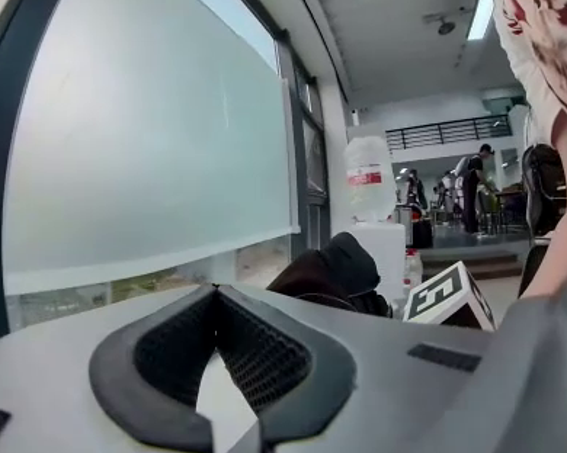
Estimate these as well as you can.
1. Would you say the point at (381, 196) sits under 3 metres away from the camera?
Yes.
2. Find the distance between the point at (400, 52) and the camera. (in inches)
96.2 inches.
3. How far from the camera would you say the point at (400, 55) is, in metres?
2.506 metres.
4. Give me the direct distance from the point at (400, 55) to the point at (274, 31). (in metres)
2.093 metres.
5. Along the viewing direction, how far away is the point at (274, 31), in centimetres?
152.3 centimetres.
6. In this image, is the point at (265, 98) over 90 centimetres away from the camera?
Yes.
